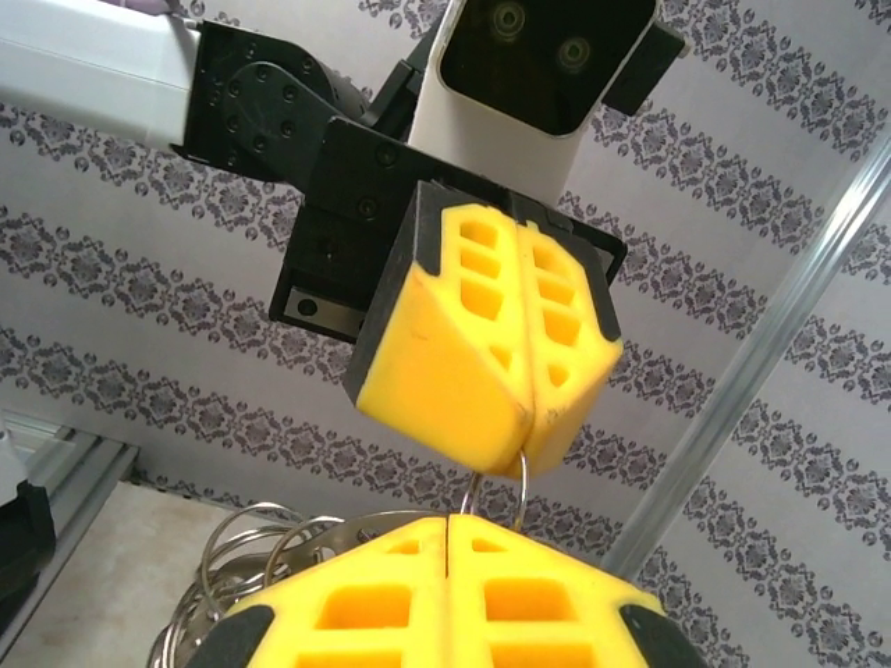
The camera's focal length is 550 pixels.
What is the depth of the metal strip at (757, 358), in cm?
75.8
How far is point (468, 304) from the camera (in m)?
0.11
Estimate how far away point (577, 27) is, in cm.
13.4
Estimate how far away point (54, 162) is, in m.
0.56
